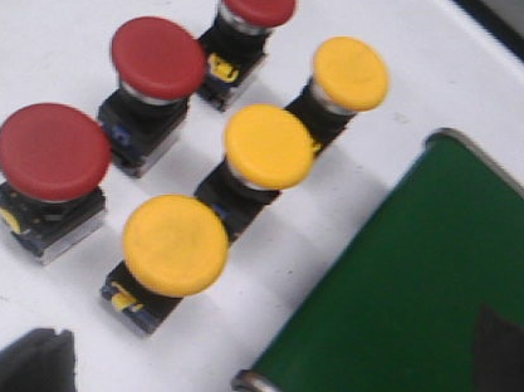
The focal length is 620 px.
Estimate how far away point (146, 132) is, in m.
0.275
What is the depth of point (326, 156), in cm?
34.6
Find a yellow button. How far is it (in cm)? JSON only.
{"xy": [176, 239], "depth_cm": 22.2}
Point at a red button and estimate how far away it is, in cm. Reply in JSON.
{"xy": [53, 148], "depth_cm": 21.9}
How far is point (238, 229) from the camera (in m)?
0.284
